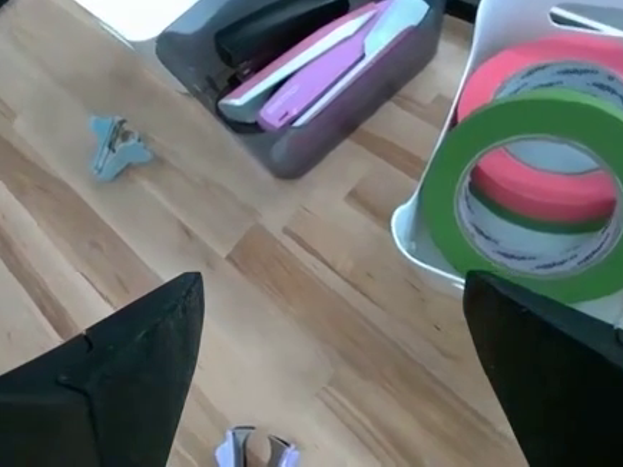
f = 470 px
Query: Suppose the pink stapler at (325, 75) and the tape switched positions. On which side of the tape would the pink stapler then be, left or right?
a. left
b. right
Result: b
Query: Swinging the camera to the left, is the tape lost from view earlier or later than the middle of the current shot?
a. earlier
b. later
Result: a
